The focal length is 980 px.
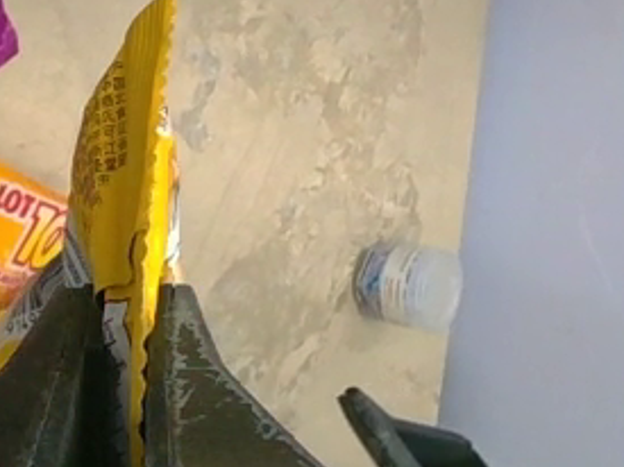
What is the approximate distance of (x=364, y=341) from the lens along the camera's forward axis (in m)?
0.733

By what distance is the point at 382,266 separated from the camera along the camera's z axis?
70.5 centimetres

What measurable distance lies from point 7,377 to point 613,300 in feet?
2.476

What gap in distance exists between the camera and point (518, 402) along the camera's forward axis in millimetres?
852

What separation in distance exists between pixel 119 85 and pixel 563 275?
29.12 inches

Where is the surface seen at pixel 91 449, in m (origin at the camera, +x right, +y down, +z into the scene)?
(-0.023, 0.022, 0.100)

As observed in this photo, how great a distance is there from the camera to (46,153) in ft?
1.505

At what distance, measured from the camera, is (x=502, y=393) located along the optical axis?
0.858m

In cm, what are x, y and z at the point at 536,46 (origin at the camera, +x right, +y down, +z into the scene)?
(18.7, -16.0, 84.5)

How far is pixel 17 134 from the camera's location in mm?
443

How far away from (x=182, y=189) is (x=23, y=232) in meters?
0.182

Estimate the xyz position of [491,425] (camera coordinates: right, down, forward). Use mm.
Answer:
(146, 158, 862)

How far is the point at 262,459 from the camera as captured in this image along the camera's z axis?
8.4 cm

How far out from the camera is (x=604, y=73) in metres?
0.812

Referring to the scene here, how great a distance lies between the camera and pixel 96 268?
0.420 feet
